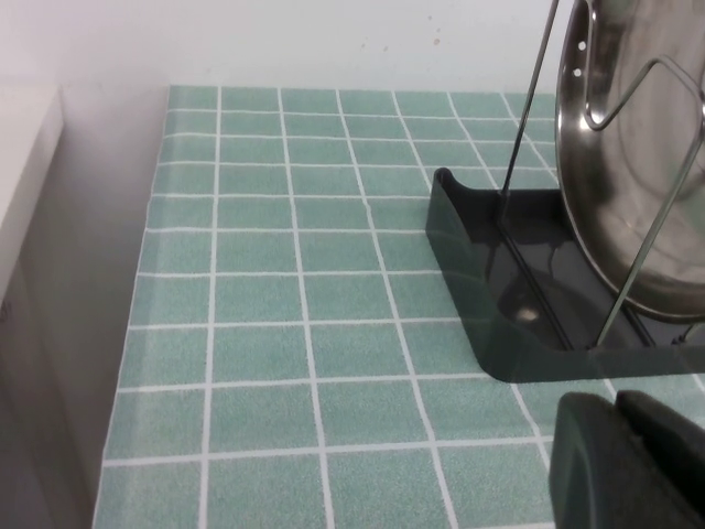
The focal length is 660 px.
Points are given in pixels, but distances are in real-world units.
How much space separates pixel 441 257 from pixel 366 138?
17.7cm

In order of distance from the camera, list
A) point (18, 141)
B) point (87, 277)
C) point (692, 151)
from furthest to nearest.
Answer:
1. point (87, 277)
2. point (18, 141)
3. point (692, 151)

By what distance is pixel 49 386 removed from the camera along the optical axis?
785mm

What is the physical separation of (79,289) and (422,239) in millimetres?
447

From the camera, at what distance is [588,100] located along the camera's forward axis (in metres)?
0.42

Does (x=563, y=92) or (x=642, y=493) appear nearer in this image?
(x=642, y=493)

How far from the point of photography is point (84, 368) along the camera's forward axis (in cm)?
80.2

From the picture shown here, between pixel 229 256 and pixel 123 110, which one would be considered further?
pixel 123 110

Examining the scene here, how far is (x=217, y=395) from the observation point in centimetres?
32.8

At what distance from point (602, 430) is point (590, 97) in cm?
37.3

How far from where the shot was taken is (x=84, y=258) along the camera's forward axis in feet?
2.32

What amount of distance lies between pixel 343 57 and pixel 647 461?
0.57m

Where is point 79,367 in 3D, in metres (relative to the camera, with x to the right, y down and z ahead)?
(-0.321, 0.113, 0.800)

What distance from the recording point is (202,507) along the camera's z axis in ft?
0.92

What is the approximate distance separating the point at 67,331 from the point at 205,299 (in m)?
0.45

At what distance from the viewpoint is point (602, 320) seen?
39.9 cm

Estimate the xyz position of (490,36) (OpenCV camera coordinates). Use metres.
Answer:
(0.130, -0.217, 0.613)

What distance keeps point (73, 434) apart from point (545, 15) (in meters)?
0.74

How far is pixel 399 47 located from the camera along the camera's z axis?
0.61m

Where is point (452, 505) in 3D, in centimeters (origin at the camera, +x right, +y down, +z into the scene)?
(4.5, 10.1, 29.0)

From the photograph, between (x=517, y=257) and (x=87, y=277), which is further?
(x=87, y=277)

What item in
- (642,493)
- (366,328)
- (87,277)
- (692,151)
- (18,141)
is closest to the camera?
(642,493)

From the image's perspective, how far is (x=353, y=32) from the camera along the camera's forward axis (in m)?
0.60
